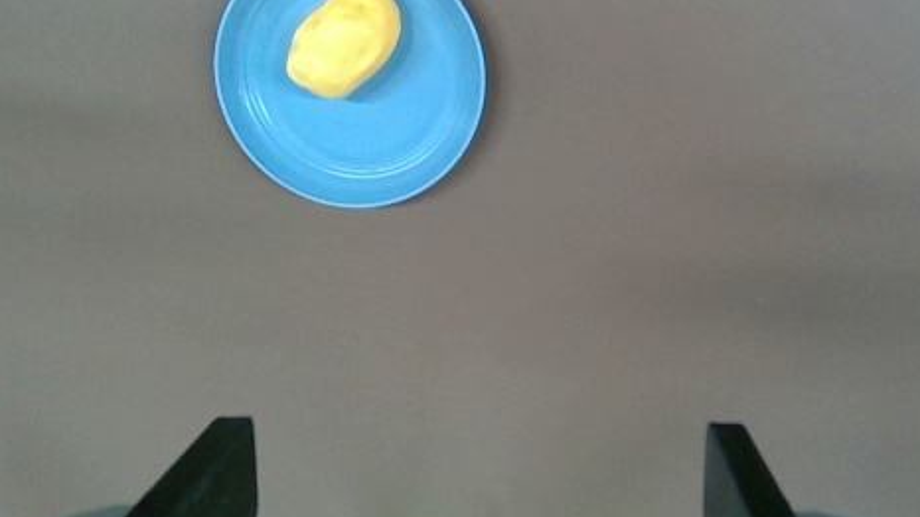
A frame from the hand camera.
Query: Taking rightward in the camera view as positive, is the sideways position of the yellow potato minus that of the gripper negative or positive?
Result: Negative
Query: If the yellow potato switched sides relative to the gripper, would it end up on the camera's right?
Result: Yes
